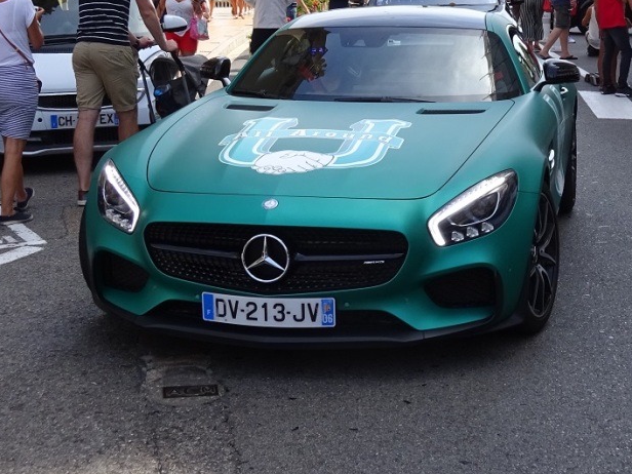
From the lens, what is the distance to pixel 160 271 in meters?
4.78

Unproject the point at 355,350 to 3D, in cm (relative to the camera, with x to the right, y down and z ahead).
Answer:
(15, 44, 476)

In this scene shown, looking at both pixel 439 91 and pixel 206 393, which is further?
pixel 439 91

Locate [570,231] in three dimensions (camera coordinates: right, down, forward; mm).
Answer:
(1522, -34, 7281)

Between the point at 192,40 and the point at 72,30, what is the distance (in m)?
2.33

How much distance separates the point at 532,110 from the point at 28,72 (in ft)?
11.1

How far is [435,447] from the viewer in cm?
406

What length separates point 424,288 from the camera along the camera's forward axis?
15.2 ft

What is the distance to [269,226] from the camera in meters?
4.60

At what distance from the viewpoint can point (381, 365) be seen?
4.85 m

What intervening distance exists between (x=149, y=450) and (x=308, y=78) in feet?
8.52

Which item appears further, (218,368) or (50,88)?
(50,88)

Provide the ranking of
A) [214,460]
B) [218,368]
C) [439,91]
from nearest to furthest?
[214,460] < [218,368] < [439,91]

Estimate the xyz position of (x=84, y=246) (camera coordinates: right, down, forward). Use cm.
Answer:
(-96, 4, 510)

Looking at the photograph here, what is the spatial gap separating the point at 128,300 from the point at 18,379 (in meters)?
0.51

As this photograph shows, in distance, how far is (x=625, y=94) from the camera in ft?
48.5

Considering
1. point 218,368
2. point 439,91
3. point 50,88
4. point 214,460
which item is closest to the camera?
point 214,460

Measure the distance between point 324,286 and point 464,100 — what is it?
163 cm

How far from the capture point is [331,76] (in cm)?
609

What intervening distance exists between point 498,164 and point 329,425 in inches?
53.7

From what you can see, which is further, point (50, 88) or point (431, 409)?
point (50, 88)

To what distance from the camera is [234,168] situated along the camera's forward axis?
496cm

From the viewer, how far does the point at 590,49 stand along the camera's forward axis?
64.1ft
